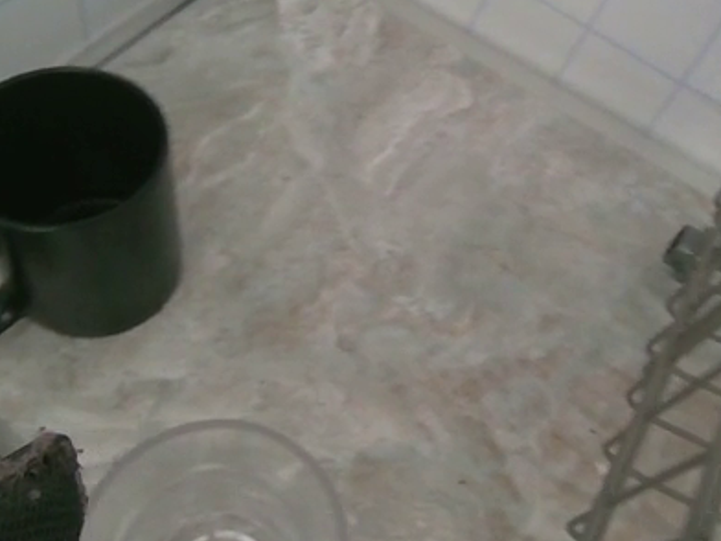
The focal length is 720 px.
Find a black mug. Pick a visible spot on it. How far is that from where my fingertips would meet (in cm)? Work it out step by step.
Where the fingertips would meet: pixel (429, 470), depth ~ 9.6 cm
Black mug: pixel (59, 164), depth ~ 32.5 cm
Ahead = object depth - fingertip depth = 32.5 - 9.6 = 22.9 cm
Right of the fingertips ~ -16.4 cm
Down from the fingertips ~ -5.9 cm
Straight-line distance = sqrt(ahead**2 + right**2 + down**2) = sqrt(22.9**2 + (-16.4)**2 + (-5.9)**2) = 28.8 cm
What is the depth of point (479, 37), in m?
0.511
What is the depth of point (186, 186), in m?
0.393
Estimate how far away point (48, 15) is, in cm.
43.9
